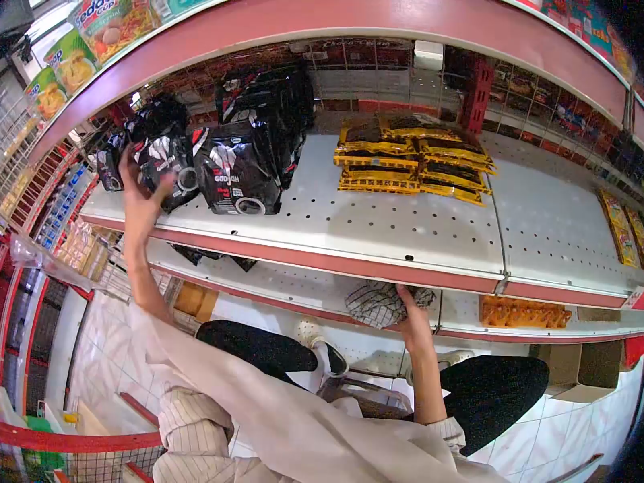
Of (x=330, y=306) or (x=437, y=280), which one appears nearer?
(x=437, y=280)

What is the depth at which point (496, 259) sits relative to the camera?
23.3cm

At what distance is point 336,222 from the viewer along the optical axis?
28.5 centimetres

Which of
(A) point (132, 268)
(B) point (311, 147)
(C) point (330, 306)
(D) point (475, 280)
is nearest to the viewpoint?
(D) point (475, 280)

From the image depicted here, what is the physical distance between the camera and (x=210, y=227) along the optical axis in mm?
303

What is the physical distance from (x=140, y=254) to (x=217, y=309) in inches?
28.33

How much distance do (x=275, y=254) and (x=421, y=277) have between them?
6.61 inches

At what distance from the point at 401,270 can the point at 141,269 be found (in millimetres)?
344

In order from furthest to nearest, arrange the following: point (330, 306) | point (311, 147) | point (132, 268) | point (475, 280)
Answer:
point (330, 306) > point (311, 147) > point (132, 268) > point (475, 280)

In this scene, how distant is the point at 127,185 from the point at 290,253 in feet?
0.83

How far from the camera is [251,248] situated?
0.29 meters

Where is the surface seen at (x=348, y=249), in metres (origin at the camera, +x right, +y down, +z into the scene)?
(0.029, 0.009, 0.267)

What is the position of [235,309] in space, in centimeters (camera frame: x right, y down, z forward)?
(-34.1, 27.0, 91.0)

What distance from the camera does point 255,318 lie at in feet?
2.90

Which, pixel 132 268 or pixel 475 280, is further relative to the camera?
pixel 132 268

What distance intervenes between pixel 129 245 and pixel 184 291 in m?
0.73

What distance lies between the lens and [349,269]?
0.27 metres

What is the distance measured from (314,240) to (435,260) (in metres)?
0.14

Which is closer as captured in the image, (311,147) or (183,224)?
(183,224)

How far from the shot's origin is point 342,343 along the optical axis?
2.677 feet

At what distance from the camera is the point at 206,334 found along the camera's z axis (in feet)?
2.51

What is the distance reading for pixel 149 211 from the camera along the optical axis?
28.2cm

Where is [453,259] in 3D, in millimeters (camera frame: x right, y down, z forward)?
(145, 19, 243)
